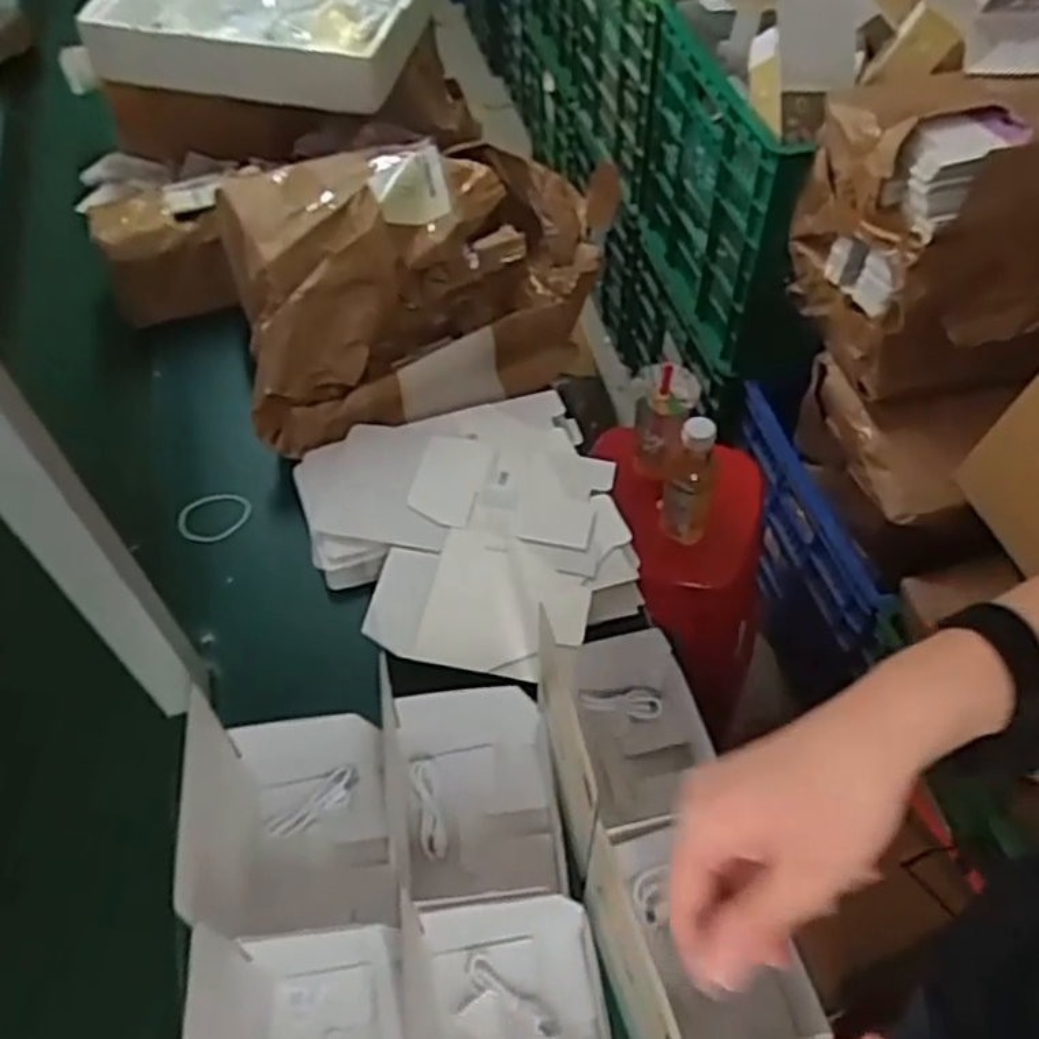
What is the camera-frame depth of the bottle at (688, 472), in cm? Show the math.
Edges: (701, 416), (677, 542)
Actual size across the line of sight ≈ 17.3 cm
Size in the image = sqrt((701 - 677)^2 + (542 - 416)^2) = 128 px
Focal length ≈ 880 px
Distance = focal length * actual size / size in the image = 880 * 17.3 / 128 = 118.9 cm
